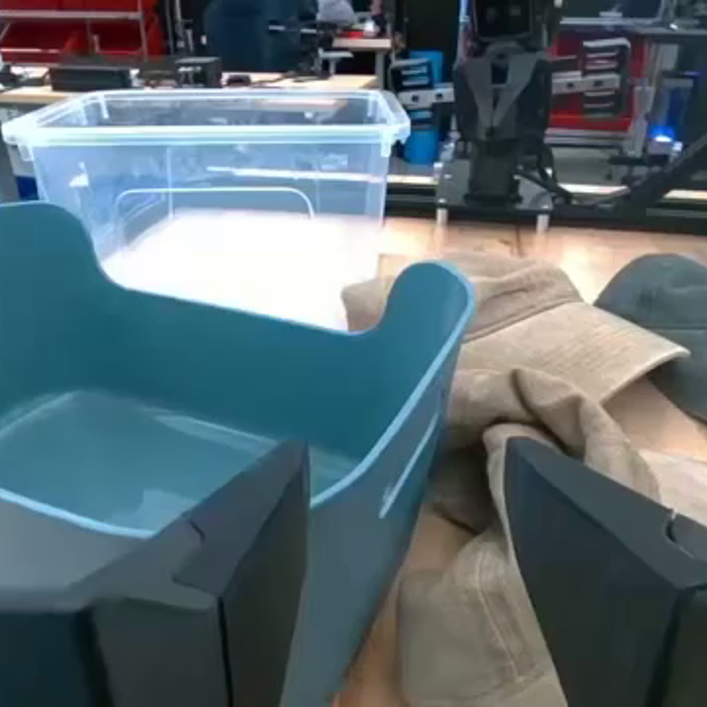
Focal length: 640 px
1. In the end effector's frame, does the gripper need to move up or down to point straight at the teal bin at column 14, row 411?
down
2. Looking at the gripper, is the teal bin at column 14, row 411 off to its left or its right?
left
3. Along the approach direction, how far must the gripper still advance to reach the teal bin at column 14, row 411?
23.2 centimeters
